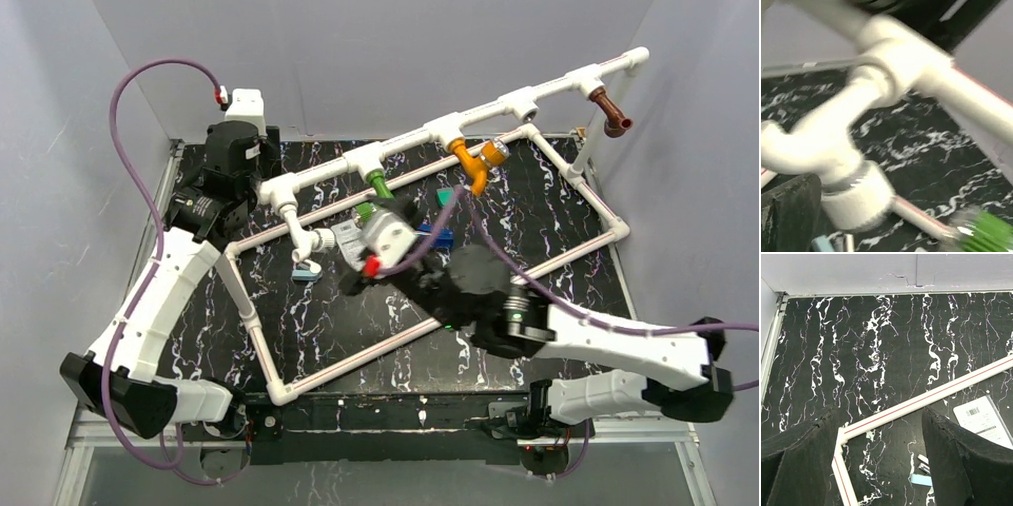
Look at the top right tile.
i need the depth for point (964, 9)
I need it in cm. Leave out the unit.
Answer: 30.0
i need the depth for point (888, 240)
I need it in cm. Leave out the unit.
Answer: 61.5
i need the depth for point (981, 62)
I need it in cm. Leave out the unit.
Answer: 83.9
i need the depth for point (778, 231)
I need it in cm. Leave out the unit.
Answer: 11.6
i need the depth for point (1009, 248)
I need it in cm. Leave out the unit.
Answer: 19.6
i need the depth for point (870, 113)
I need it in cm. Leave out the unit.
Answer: 81.0
